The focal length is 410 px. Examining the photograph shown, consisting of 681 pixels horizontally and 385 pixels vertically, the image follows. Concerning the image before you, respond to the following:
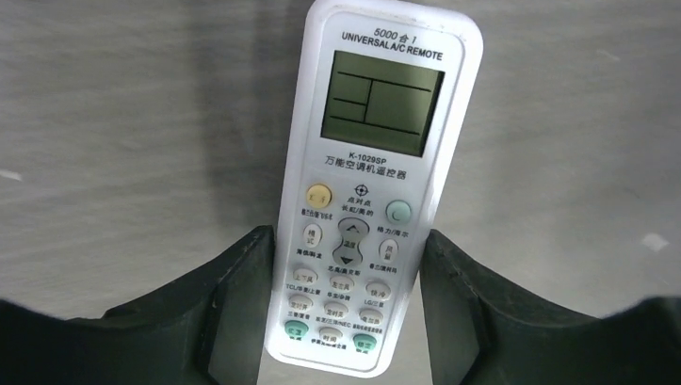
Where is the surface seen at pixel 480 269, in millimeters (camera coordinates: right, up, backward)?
(34, -19, -99)

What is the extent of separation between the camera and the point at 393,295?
0.439 ft

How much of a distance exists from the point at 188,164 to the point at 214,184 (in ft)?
0.037

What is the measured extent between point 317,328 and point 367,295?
2.1 cm

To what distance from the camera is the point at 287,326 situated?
0.458 ft

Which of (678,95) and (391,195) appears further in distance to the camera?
(678,95)

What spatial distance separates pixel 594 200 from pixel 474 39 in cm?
13.8

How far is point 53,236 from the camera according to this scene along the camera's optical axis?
14.0 centimetres

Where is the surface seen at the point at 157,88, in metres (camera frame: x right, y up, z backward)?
(-0.057, 0.032, -0.127)

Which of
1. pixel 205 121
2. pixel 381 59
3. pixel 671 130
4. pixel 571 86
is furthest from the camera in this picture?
pixel 671 130

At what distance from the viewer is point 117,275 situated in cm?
15.3

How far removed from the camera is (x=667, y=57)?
6.71 inches

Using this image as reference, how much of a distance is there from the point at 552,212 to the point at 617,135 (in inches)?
1.80

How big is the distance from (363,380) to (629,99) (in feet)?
0.618

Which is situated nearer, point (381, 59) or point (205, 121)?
point (381, 59)

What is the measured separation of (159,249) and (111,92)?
59 mm

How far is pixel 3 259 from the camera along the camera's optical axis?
140 mm

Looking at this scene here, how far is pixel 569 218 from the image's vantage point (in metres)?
0.201

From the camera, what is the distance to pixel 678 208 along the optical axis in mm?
220

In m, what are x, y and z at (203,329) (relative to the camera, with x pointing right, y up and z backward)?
(-0.026, -0.026, -0.079)

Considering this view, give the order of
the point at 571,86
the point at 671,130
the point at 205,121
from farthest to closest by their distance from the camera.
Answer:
the point at 671,130 > the point at 571,86 > the point at 205,121

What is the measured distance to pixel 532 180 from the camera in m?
0.183

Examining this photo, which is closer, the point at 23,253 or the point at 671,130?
the point at 23,253
